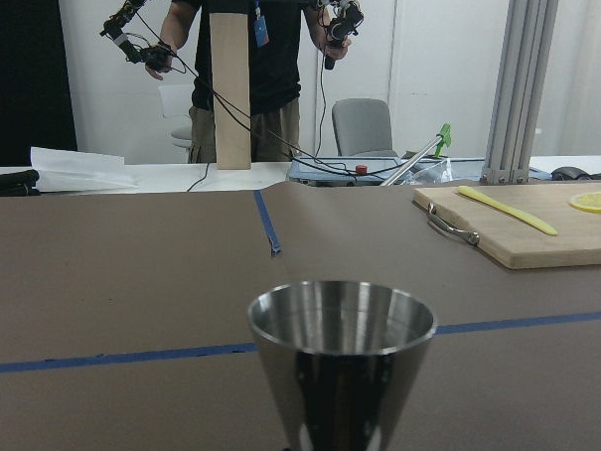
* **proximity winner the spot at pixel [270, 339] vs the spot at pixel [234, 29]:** the spot at pixel [270, 339]
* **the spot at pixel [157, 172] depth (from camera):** 125.2 cm
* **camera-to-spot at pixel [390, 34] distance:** 247.1 cm
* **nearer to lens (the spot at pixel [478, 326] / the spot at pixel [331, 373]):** the spot at pixel [331, 373]
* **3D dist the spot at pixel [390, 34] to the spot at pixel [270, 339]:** 258.7 cm
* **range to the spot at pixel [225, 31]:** 116.9 cm
